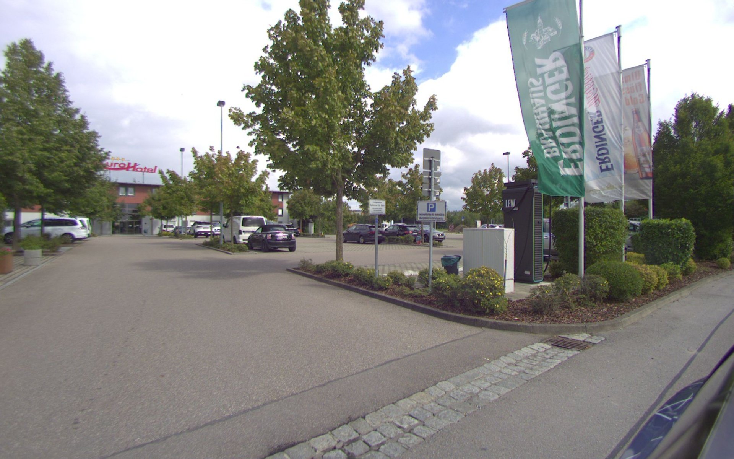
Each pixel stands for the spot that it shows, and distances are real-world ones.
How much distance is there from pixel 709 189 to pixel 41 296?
18.9 meters

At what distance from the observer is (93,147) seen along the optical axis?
690 inches

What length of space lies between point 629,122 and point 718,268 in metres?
5.45

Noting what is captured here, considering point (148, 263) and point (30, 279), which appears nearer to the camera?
point (30, 279)

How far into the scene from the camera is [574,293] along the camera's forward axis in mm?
7416

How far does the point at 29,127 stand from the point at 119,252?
5986mm

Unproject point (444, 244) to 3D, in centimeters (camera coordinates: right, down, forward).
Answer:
(550, 127, 2552)

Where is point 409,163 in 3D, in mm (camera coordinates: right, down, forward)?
(1343, -1690, 10840)

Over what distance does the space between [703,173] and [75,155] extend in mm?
25028

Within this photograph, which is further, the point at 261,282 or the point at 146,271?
the point at 146,271

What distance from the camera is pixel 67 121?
17521mm

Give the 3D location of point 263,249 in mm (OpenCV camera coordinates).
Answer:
(-4983, 1197, 19196)

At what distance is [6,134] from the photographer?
14135mm

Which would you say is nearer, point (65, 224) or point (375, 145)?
point (375, 145)

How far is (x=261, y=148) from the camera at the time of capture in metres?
9.65

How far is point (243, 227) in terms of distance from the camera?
22.8 meters

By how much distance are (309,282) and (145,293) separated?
3512 mm

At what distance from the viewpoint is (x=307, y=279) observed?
9.83m

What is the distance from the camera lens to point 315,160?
862cm

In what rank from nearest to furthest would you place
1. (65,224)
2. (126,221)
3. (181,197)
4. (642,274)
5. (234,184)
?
(642,274) < (234,184) < (65,224) < (181,197) < (126,221)

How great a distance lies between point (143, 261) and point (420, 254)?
11.5 metres

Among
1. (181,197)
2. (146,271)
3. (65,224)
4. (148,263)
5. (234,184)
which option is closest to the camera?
(146,271)

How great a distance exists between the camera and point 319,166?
9379 mm
